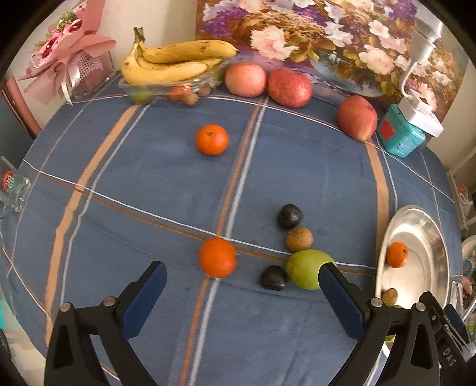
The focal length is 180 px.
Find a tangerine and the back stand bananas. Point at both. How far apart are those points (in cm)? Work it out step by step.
Tangerine: pixel (218, 257), depth ≈ 14.5 cm
Back stand bananas: pixel (175, 58), depth ≈ 21.1 cm
Gap across the image ≈ 30.2 cm
Depth gap = 21.1 - 14.5 = 6.6 cm
Straight-line distance = √(gap across the image² + depth gap²) = √(30.2² + 6.6²) = 30.9 cm
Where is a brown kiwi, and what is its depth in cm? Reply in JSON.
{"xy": [299, 238], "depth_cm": 16.5}
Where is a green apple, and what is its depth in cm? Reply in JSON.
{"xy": [308, 269], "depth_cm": 14.4}
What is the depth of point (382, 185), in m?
0.212
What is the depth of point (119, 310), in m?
0.055
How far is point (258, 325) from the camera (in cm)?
15.0
